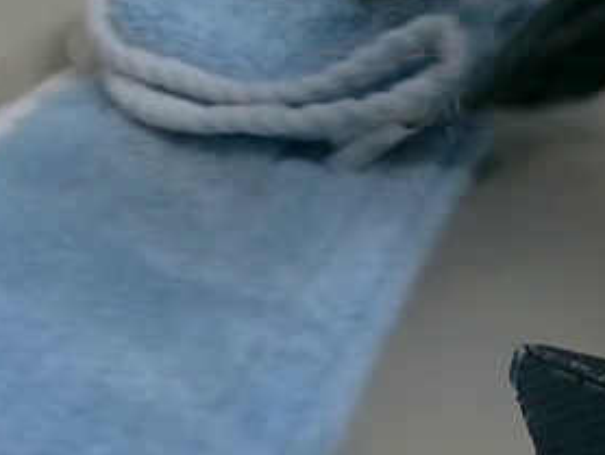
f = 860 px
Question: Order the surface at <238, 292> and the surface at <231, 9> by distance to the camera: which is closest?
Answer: The surface at <238, 292>.

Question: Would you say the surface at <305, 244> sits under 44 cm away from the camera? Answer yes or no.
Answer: Yes.

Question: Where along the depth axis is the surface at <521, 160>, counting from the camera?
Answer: Roughly 23.4 cm.

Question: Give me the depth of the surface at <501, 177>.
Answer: Roughly 22.6 cm.

